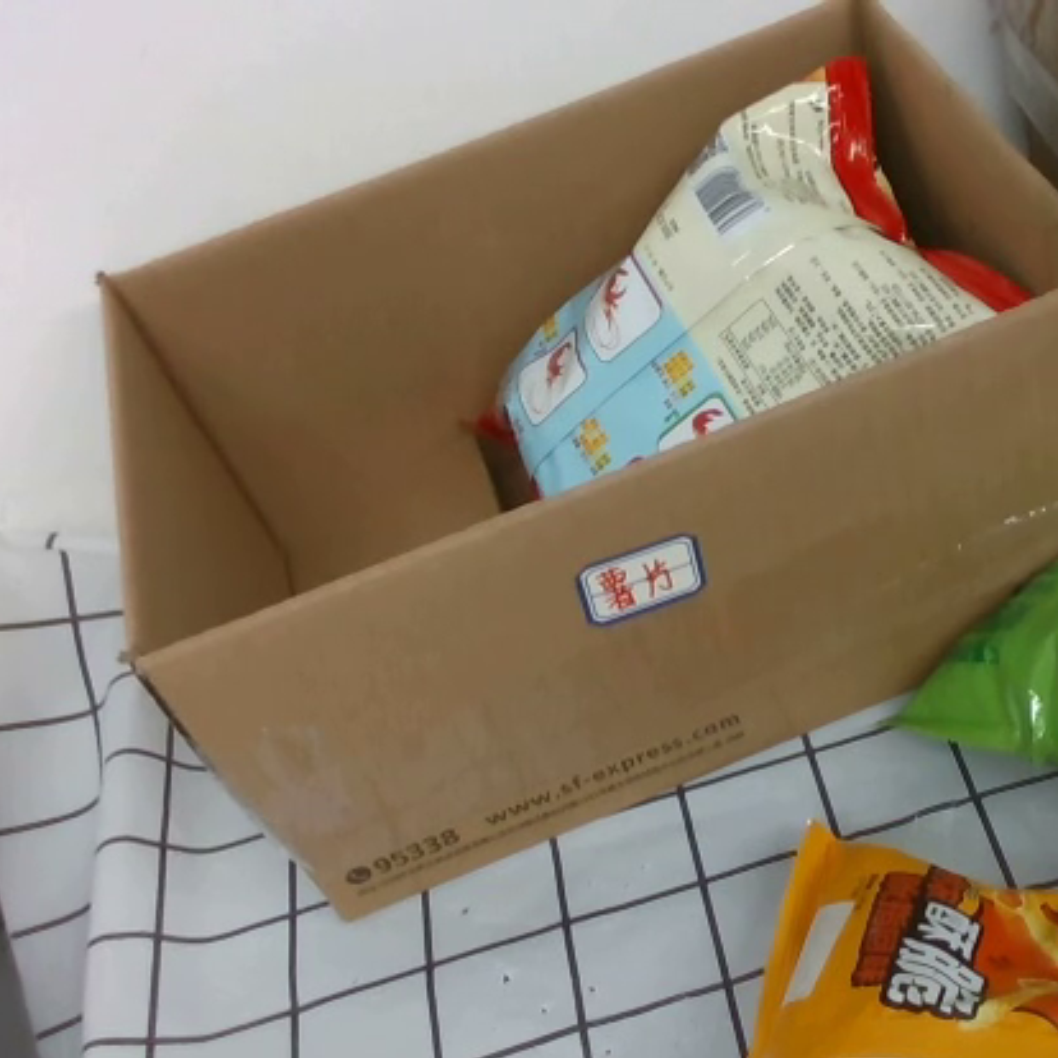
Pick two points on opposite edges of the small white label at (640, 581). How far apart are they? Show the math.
Physical span ≈ 3.9 cm
Endpoints: (583, 600), (702, 561)
Span in the image = √((702 − 583)² + (600 − 561)²) = 125 px
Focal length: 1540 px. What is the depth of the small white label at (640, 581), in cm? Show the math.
Distance = focal length × physical span / span in the image = 1540 × 3.9 / 125 = 48.0 cm
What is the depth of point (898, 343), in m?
0.522
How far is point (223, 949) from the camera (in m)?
0.554
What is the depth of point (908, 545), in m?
0.505
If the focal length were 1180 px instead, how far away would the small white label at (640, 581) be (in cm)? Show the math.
Distance = focal length × physical span / span in the image = 1180 × 3.9 / 125 = 36.8 cm
